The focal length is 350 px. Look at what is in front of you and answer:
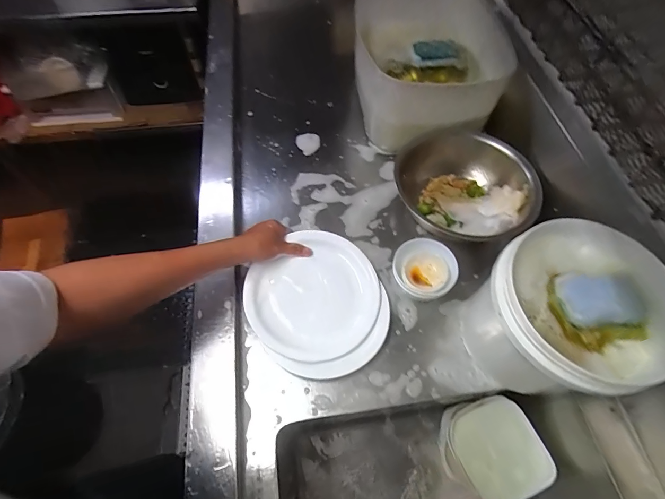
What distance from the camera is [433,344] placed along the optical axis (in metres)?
0.59

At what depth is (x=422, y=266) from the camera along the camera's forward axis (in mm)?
609

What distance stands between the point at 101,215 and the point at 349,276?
1.61 metres

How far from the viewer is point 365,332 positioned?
584 millimetres

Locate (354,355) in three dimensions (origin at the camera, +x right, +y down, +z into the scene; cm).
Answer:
(3.6, 17.2, 56.8)

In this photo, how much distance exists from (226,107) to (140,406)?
113.3 centimetres

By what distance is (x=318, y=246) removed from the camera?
642 mm

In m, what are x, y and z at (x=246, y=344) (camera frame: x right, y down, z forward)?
(-0.146, 0.161, 0.595)

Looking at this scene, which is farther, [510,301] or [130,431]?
[130,431]

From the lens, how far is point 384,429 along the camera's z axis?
811mm

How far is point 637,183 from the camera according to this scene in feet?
0.71

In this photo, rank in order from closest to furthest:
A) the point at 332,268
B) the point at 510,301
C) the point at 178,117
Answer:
the point at 510,301, the point at 332,268, the point at 178,117

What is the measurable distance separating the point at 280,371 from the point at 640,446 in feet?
1.81

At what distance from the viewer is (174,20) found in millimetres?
1082

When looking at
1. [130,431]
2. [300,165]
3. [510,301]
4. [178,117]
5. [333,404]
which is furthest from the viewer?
[178,117]

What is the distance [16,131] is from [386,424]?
1.72 meters

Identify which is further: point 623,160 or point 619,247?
point 619,247

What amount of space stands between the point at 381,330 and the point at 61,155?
1620mm

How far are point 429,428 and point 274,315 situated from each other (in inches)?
18.57

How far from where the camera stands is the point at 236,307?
0.61 metres

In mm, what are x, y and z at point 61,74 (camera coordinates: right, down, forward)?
(-949, -612, 1223)

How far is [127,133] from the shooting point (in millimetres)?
1402
